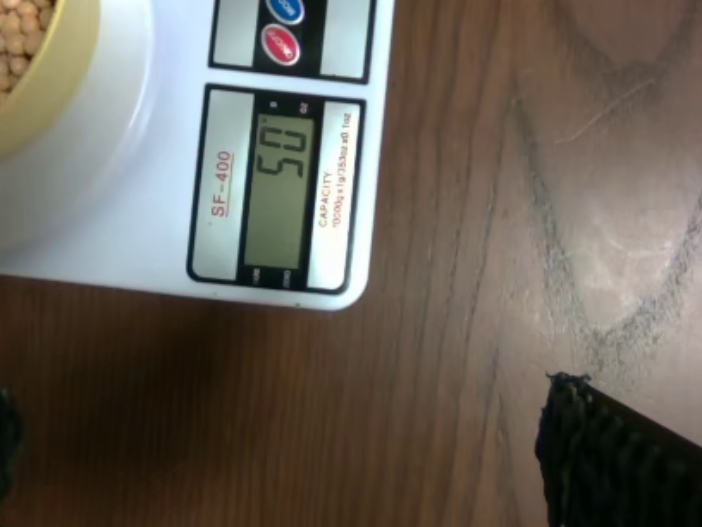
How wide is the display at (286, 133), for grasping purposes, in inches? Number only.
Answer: 0.8
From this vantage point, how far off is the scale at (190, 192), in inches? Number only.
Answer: 7.7
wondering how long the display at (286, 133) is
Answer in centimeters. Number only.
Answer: 5.2
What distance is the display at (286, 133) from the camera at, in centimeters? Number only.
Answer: 19.7
